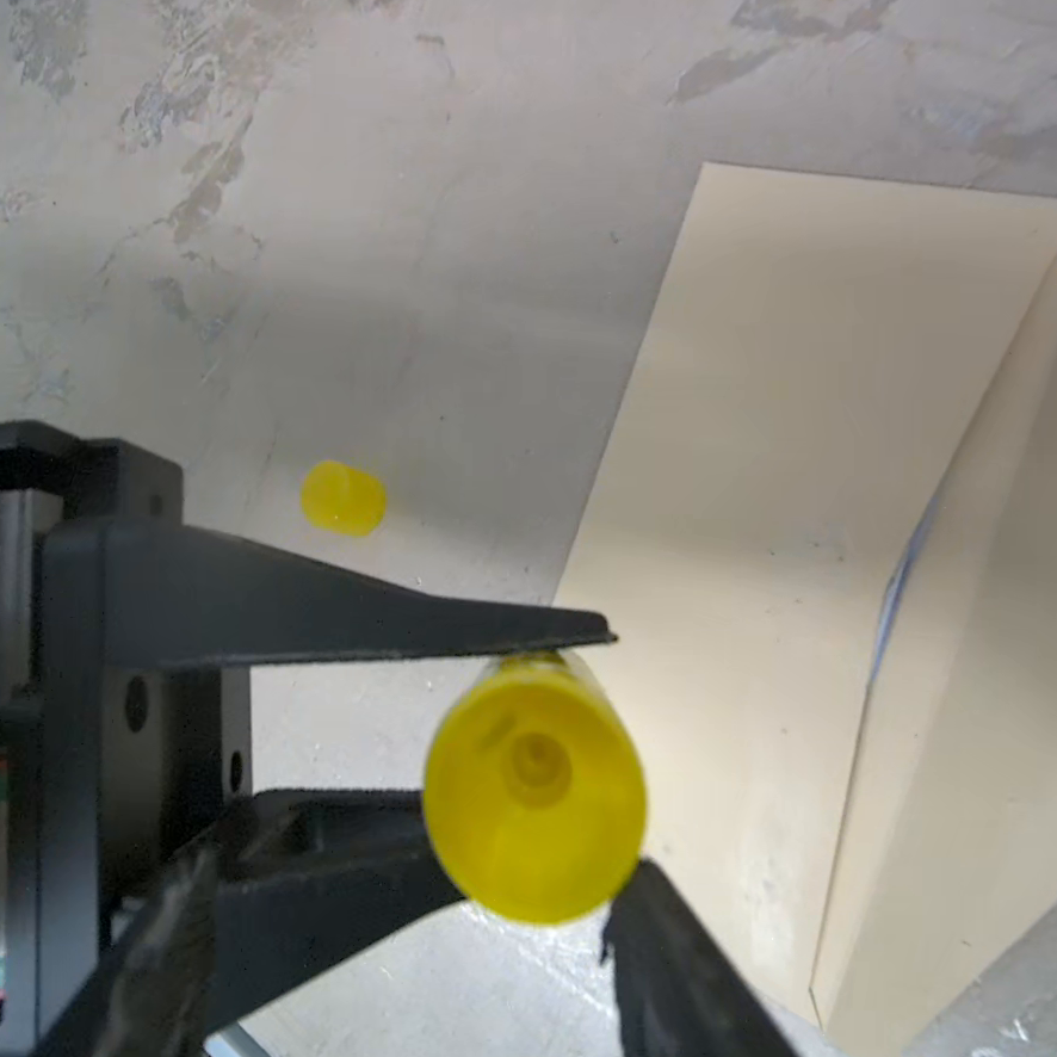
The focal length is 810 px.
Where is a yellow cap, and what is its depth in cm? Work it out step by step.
Pixel: (533, 767)
Endpoints: (436, 852), (627, 737)
Size in pixels = √((627 − 436)² + (852 − 737)²) = 223 px
Actual size ≈ 2.3 cm
Depth = focal length × actual size ÷ size in pixels = 810 × 2.3 ÷ 223 = 8.4 cm
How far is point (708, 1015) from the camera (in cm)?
7.0
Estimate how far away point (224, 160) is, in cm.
42.1
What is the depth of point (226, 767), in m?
0.136
